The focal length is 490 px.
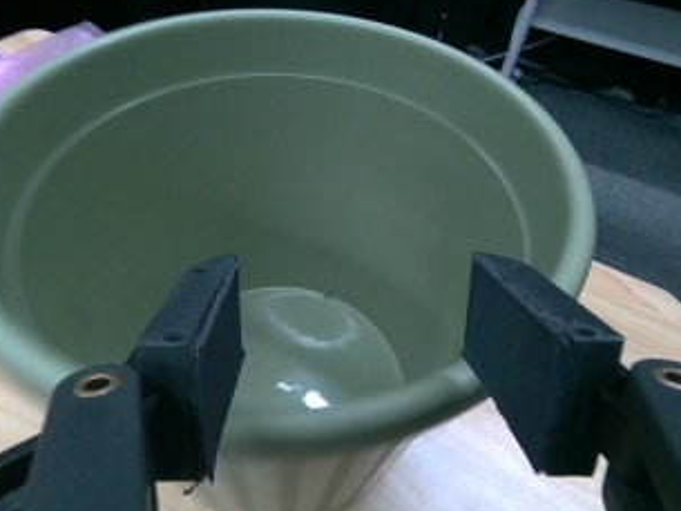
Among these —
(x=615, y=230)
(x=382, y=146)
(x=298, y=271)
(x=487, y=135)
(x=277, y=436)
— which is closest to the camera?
(x=277, y=436)

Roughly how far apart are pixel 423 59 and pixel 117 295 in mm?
175

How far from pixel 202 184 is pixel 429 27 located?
215.0cm

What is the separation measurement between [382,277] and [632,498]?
0.638 ft

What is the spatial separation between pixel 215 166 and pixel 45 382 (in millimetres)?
166

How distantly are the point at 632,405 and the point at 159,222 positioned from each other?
8.38 inches

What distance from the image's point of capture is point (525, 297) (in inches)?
3.27

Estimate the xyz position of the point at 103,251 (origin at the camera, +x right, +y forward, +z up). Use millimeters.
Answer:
(-105, 209, 2)

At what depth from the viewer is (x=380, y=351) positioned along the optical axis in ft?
0.85

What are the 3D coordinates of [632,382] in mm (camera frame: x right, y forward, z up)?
(39, 66, -17)

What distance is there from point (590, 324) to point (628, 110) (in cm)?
217.2

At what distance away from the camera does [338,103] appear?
239 mm

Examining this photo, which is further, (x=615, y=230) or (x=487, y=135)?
(x=615, y=230)

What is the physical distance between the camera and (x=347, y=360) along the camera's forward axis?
0.846 feet

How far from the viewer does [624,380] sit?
0.237 feet

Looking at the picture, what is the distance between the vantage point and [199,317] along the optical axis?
0.248ft

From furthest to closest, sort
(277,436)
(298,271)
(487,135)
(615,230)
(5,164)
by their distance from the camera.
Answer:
1. (615,230)
2. (298,271)
3. (487,135)
4. (5,164)
5. (277,436)

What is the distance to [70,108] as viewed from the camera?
0.19 meters

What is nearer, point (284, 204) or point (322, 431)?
point (322, 431)

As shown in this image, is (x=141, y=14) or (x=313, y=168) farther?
(x=141, y=14)

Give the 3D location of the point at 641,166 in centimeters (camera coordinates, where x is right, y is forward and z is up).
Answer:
(99.9, 165.9, 29.7)

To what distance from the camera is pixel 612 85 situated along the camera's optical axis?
6.320 ft

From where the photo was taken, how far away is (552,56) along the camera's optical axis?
1933 mm
